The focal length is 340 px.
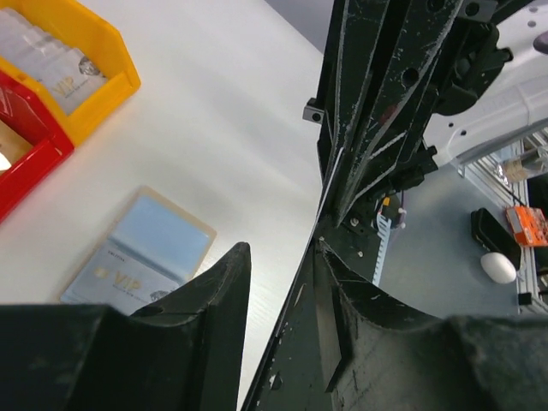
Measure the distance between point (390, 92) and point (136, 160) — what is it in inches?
12.78

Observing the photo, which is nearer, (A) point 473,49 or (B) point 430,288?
(A) point 473,49

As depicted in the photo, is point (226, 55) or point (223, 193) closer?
point (223, 193)

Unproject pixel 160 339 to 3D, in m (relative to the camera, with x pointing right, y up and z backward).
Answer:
(-0.016, -0.018, -0.044)

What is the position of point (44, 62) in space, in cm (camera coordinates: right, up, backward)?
(-25.2, 15.4, -35.5)

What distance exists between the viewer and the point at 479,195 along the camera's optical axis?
82.0 cm

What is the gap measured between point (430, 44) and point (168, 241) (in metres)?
0.317

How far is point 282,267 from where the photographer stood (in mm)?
450

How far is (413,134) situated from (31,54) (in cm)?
39.6

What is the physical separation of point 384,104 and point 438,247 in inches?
22.43

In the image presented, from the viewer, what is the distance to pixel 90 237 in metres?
0.342

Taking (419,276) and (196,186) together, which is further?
(419,276)

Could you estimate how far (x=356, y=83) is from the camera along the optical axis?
0.167m

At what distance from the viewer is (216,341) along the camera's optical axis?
0.063 meters

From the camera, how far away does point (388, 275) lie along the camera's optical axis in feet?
1.806

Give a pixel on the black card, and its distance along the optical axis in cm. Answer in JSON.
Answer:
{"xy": [273, 342], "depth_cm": 40.5}

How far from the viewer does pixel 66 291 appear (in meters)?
0.308

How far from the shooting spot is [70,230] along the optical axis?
0.335m
